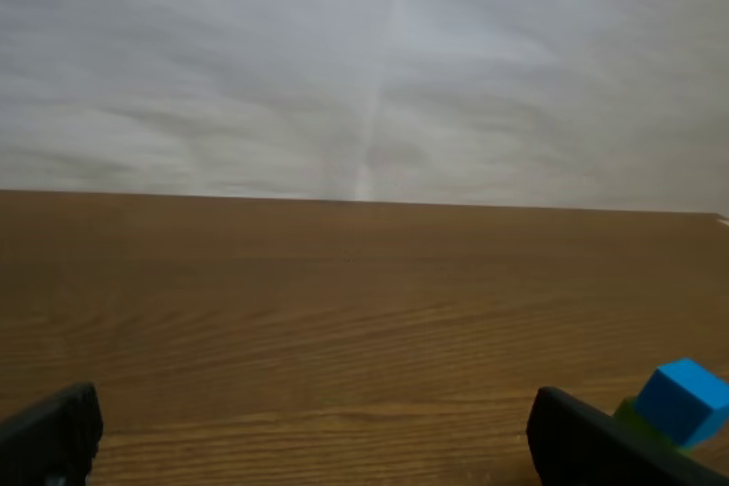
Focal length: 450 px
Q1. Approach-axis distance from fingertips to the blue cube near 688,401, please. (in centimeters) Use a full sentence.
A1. The approach-axis offset between the TCP and the blue cube near 688,401 is 11.1 cm.

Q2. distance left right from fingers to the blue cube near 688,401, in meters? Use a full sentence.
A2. Lining my fingers up with the blue cube near 688,401 takes a sideways move of 0.189 m right.

